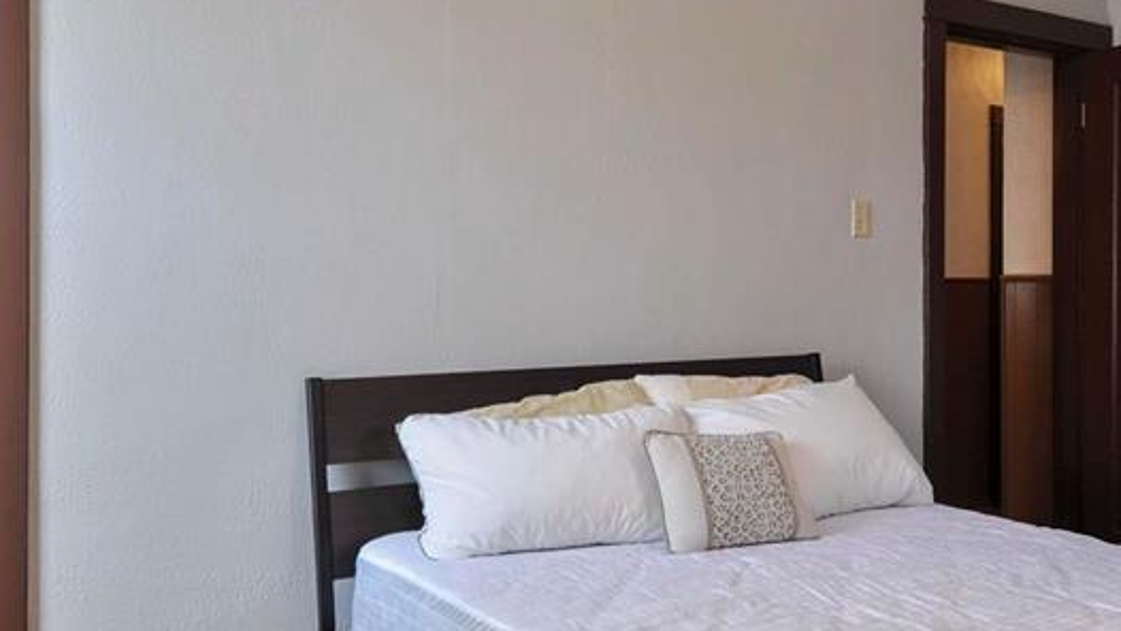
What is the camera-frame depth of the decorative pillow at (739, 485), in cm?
232.6
